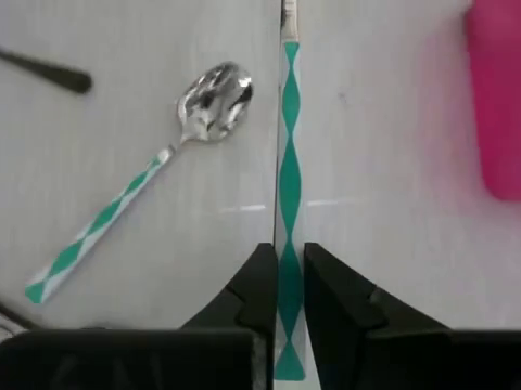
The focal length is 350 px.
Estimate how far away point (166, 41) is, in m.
0.262
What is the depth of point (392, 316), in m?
0.062
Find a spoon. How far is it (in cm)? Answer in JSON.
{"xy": [213, 103], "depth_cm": 25.7}
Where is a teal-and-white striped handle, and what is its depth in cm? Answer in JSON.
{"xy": [45, 283], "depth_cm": 22.5}
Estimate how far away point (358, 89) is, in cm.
27.2
